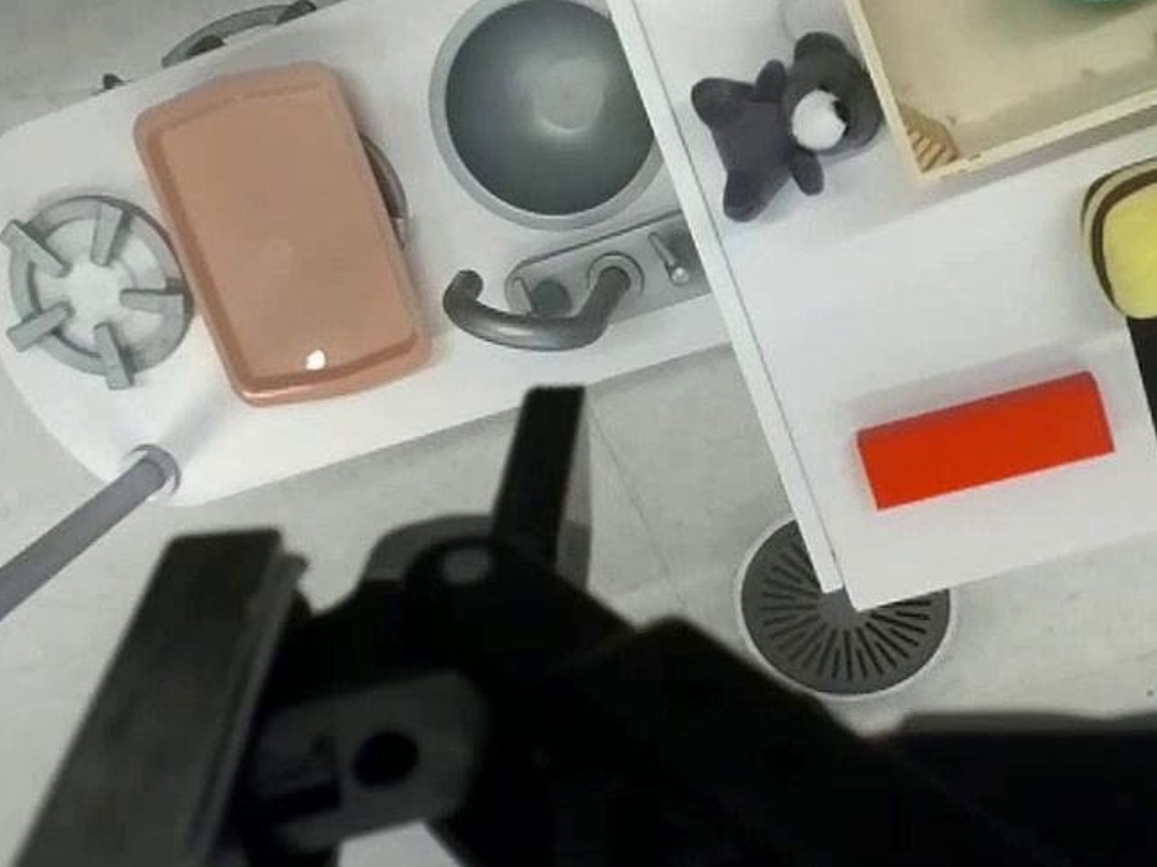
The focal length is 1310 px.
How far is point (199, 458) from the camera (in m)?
0.988
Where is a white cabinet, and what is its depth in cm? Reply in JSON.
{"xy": [861, 313], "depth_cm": 50.3}
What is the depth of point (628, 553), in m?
1.463
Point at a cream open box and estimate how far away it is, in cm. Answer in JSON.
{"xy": [1004, 70], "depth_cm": 46.9}
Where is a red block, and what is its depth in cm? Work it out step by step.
Position in the image: (986, 440)
Opposite edges: (864, 471), (1105, 409)
Apparent size = √((1105 - 864)² + (471 - 409)²) = 249 px
True size ≈ 9.3 cm
Distance from the camera = focal length · true size / apparent size = 1310 · 9.3 / 249 = 48.9 cm
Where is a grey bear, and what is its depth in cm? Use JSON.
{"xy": [789, 118], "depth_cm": 45.2}
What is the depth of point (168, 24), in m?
1.356
